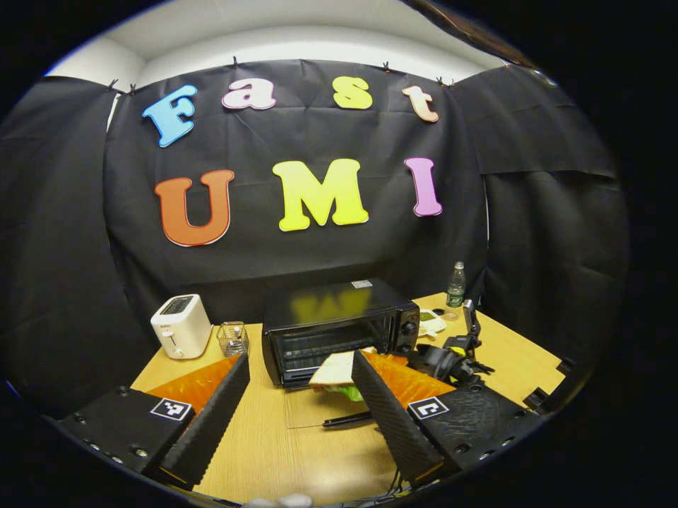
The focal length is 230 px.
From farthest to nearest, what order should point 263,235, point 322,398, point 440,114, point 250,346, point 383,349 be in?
point 440,114 > point 263,235 > point 250,346 > point 383,349 > point 322,398

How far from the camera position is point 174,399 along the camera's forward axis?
0.196ft

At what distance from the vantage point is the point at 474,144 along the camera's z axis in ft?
2.927

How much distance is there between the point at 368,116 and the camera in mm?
750

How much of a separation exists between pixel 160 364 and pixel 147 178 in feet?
2.359

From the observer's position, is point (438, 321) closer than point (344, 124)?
Yes

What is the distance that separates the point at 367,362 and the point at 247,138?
32.26 inches

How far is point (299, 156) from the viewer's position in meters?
0.722

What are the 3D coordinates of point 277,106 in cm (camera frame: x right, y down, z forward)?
(-19.8, -63.5, 64.9)

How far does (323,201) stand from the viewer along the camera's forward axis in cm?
76.7

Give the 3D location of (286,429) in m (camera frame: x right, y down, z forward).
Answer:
(-0.077, 0.364, 0.282)

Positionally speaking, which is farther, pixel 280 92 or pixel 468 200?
pixel 468 200

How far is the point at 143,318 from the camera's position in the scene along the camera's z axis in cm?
60.7

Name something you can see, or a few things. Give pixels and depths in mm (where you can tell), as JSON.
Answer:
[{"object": "sandwich", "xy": [336, 369]}, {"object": "small wire holder", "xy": [233, 339]}, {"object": "white toaster", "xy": [179, 336], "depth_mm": 423}, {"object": "black electric oven", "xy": [333, 321], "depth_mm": 388}, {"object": "water bottle", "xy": [454, 283]}]

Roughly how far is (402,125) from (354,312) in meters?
0.874

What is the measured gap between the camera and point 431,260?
0.914m

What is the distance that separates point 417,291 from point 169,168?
112.5cm

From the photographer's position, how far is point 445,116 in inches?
33.18
